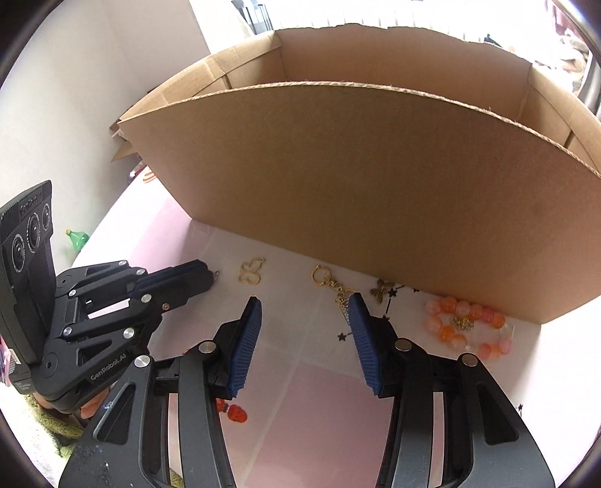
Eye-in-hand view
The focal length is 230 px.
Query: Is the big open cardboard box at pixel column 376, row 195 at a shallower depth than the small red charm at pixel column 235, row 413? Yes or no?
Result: Yes.
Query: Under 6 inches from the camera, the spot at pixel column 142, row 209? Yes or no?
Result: No.
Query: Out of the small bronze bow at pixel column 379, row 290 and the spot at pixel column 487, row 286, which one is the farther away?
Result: The small bronze bow at pixel column 379, row 290 is more distant.
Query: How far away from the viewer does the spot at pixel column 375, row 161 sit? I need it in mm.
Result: It's roughly 72 millimetres from the lens.
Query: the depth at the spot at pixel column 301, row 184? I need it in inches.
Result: It's 3.9 inches away.
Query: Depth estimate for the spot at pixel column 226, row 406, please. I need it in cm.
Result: The camera is 11.9 centimetres from the spot at pixel column 226, row 406.
